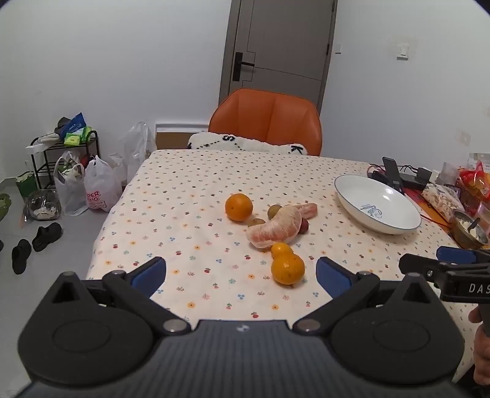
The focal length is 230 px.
**which is nearer, the black rack at (48, 165) or the peeled pomelo wedge at (283, 227)**
The peeled pomelo wedge, by the look of it.

**Length of the straight line joining the peeled pomelo wedge at (283, 227) and the black rack at (48, 165)? (in cm)**
Approximately 214.4 cm.

**Planning a pinch grasp on the small orange at (239, 208): how wide is it? (in cm)**
My estimate is 4.1 cm.

**The small orange at (239, 208) is how far from the camera? (in cm)**
The camera is 33.3 cm from the small orange at (239, 208).

